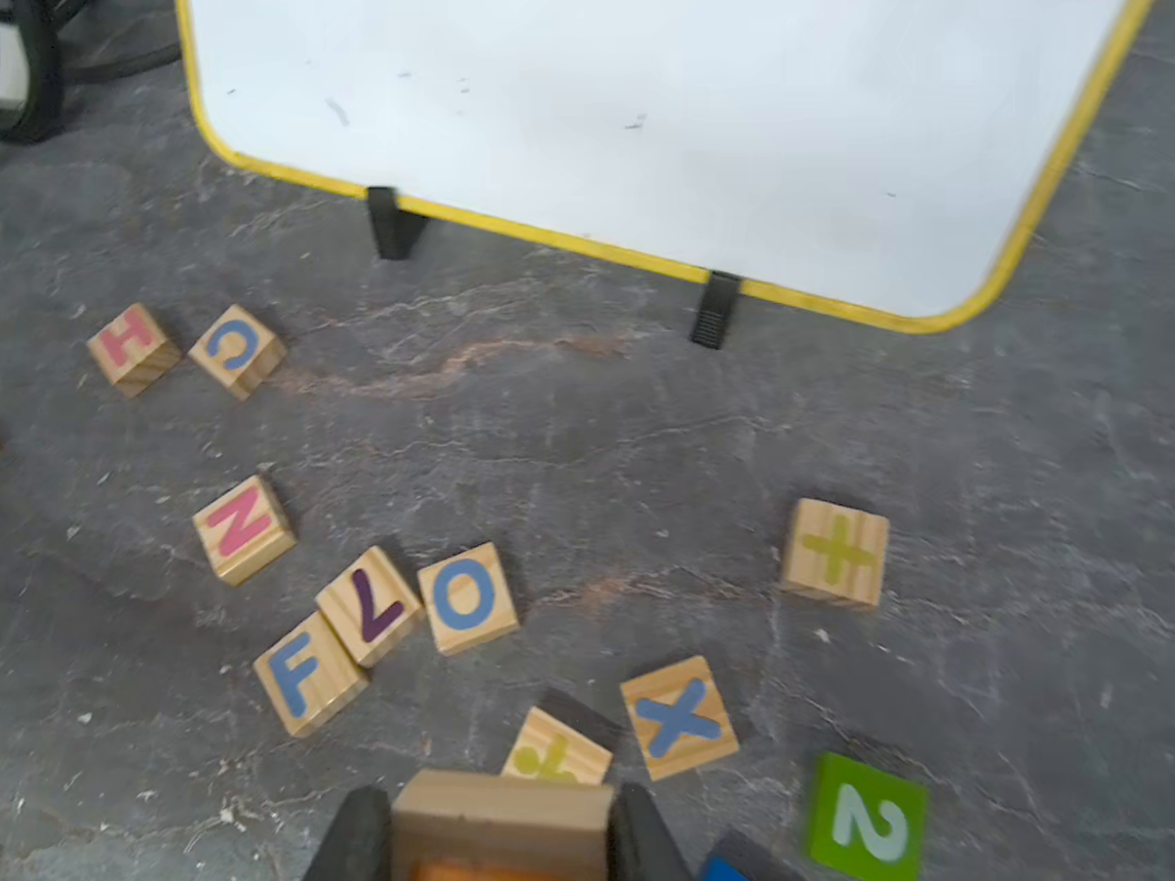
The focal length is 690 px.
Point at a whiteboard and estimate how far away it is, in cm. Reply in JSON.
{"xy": [599, 101], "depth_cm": 26.2}
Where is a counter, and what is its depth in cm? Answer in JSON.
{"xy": [1132, 653], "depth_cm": 22.7}
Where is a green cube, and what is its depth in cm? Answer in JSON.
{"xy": [867, 822], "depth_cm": 20.6}
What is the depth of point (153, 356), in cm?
31.9
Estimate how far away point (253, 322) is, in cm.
31.3
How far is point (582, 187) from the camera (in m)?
0.280
